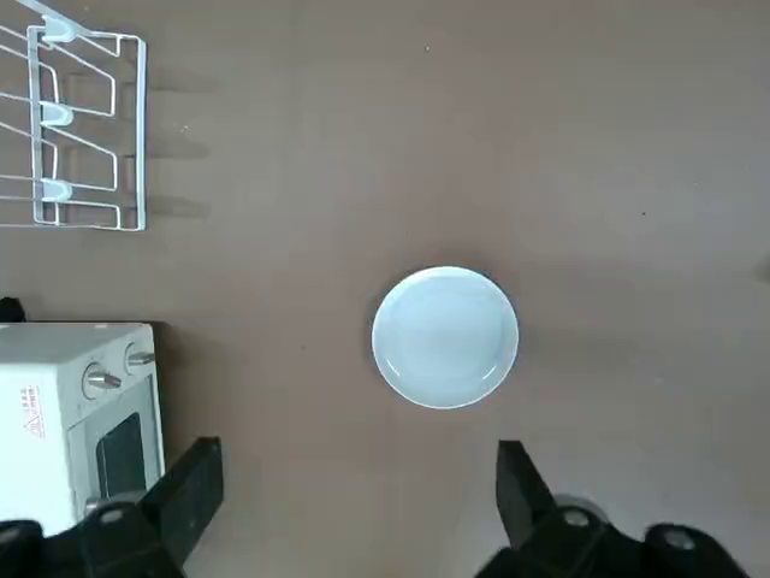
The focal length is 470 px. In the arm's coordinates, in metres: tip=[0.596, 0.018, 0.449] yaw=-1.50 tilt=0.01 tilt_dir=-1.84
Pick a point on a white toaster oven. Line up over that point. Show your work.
White toaster oven: at (81, 438)
Going straight down, the gripper lands at: (383, 290)
Gap right in the image: about -0.288 m
Gap up in the image: about -0.121 m
Image right, in the arm's axes = (cos(yaw), sin(yaw)) = (cos(-1.50), sin(-1.50)) = (0.071, -0.997)
Image up, in the arm's axes = (-sin(yaw), cos(yaw)) = (0.997, 0.071)
Move = gap right * image right + gap up * image up = -0.288 * (0.071, -0.997) + (-0.121) * (0.997, 0.071) = (-0.141, 0.279) m
New position = tip + move = (0.596, 0.018) + (-0.141, 0.279) = (0.455, 0.297) m
Length of the move = sqrt((-0.141)^2 + 0.279^2) = 0.313 m
Lined up before the move (within 0.02 m)? 0.313 >= 0.02, so no
